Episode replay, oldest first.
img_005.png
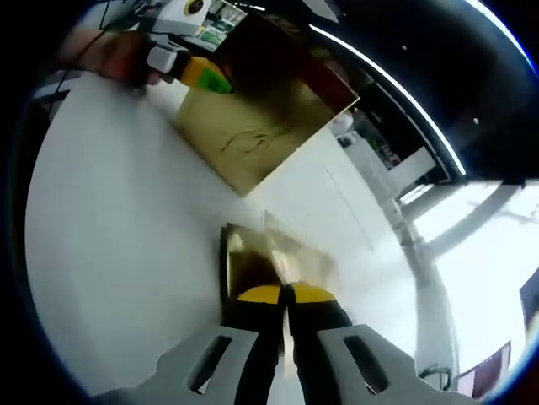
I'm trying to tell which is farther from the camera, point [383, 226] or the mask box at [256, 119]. Of point [383, 226] and the mask box at [256, 119], the one sitting further away is point [383, 226].
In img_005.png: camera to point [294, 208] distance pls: The camera's distance to point [294, 208] comes out to 261 mm.
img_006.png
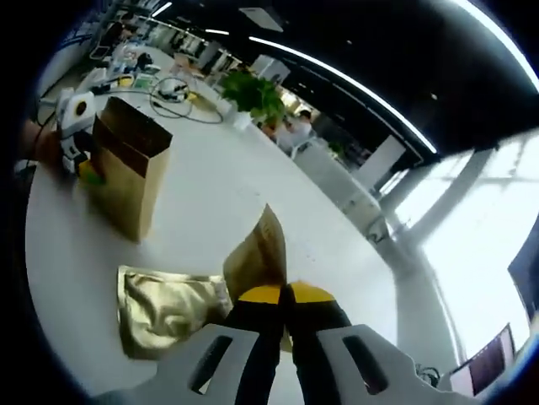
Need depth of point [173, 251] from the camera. The range from the camera to point [173, 251] is 236 mm.
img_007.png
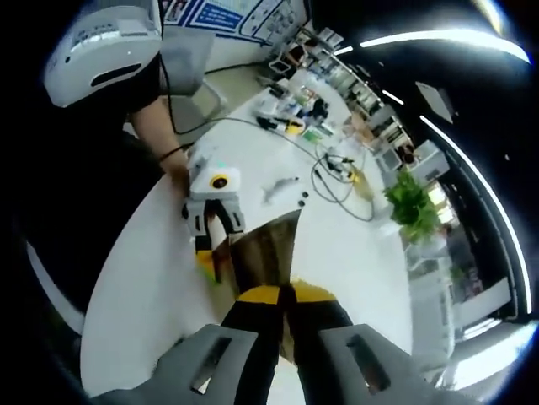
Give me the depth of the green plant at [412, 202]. The depth of the green plant at [412, 202] is 637 mm.
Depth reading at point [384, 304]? Point [384, 304] is at a depth of 544 mm.
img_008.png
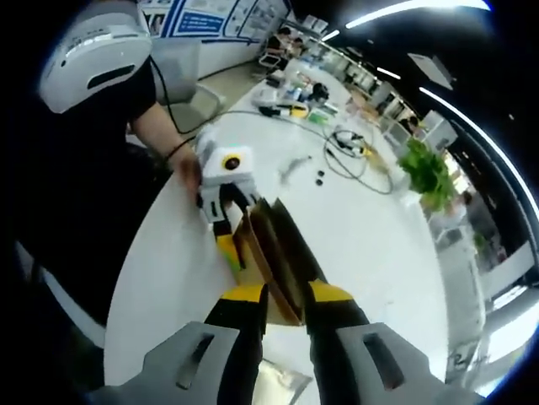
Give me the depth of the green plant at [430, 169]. The green plant at [430, 169] lies at roughly 559 mm from the camera.
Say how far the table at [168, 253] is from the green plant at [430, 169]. The vector from the table at [168, 253] to the green plant at [430, 169] has a length of 893 mm.
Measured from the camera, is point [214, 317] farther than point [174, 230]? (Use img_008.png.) No
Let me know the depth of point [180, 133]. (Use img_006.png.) Seen from the camera, point [180, 133] lies at a depth of 493 mm.
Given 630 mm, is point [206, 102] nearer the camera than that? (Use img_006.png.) No
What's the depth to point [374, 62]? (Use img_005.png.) Along the camera's viewing axis, point [374, 62] is 2722 mm out.
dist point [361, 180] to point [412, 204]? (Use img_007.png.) The segment joining point [361, 180] and point [412, 204] has a length of 324 mm.
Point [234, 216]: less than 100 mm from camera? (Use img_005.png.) No
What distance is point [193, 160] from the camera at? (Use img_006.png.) The image puts point [193, 160] at a depth of 436 mm.
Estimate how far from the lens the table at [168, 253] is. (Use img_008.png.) Along the camera's viewing axis, the table at [168, 253] is 237 mm out.
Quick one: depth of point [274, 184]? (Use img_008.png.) The range from the camera to point [274, 184] is 432 mm.
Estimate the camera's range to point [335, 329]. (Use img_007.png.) The depth of point [335, 329] is 62 mm.
